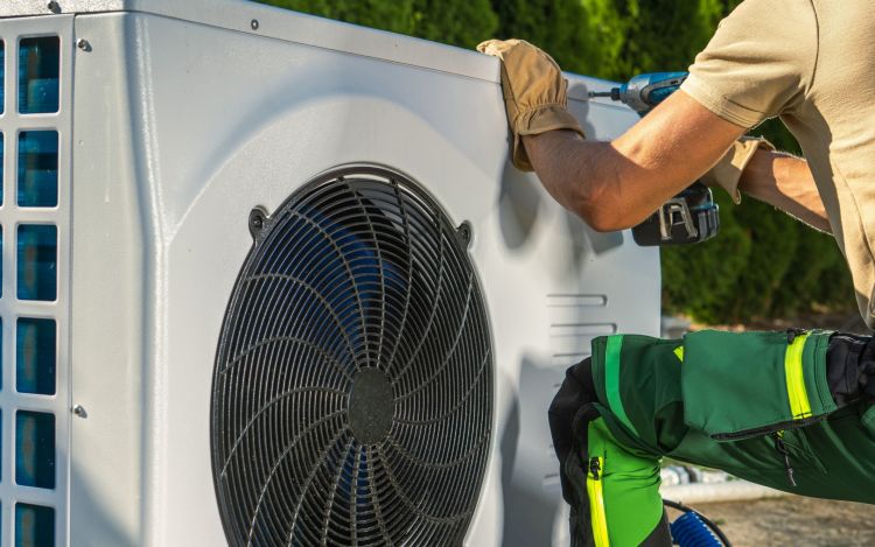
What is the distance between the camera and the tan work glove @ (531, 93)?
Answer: 225 centimeters
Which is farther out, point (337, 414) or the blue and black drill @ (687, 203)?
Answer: The blue and black drill @ (687, 203)
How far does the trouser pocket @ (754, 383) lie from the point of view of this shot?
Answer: 205 centimeters
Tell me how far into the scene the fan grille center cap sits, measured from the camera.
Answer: 203 centimeters
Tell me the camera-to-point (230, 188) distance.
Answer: 184 centimeters
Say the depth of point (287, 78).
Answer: 191 centimeters
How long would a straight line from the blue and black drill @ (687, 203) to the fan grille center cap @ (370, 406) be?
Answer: 63 centimeters
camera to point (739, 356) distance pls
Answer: 208 centimeters
